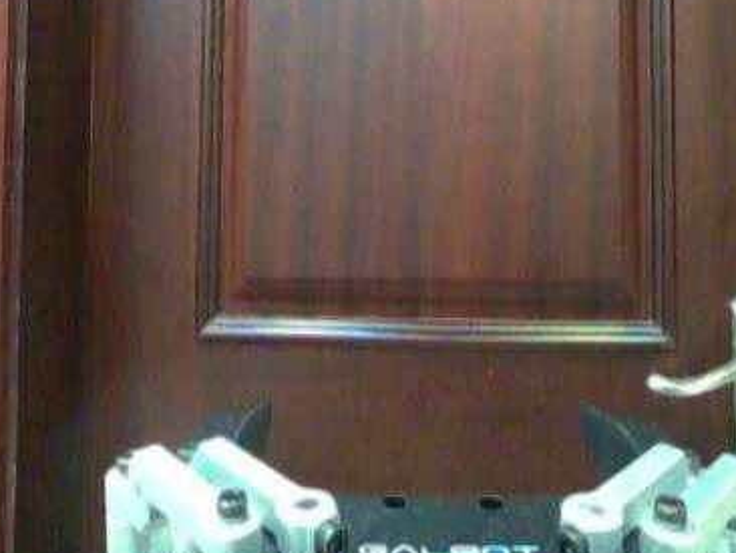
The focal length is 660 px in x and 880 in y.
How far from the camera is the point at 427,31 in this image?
61.9 centimetres

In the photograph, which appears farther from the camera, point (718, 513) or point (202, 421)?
point (202, 421)

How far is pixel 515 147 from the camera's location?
606 millimetres

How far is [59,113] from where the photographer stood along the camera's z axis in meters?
0.622

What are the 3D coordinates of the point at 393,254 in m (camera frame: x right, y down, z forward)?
(0.026, -0.017, 0.629)

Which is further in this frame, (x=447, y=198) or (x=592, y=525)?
(x=447, y=198)

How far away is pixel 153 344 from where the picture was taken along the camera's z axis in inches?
26.36

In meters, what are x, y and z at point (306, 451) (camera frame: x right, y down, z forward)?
(-0.058, 0.125, 0.645)

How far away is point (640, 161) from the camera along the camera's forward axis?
0.585 m

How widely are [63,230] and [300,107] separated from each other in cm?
24.3

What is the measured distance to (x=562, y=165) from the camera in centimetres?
59.8

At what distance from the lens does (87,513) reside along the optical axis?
68.0 cm

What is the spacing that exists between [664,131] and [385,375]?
31.2 centimetres

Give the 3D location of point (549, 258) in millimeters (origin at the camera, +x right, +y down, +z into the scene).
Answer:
(172, -14, 602)

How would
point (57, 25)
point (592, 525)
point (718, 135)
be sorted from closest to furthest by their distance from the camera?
point (592, 525) → point (718, 135) → point (57, 25)

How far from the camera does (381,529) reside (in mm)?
140

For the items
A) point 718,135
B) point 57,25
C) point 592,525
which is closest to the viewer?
point 592,525

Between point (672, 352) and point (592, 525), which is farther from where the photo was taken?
point (672, 352)

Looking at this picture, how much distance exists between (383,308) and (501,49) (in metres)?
0.219

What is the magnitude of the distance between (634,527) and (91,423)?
637mm

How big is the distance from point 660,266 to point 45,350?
568mm

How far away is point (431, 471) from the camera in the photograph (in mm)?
625
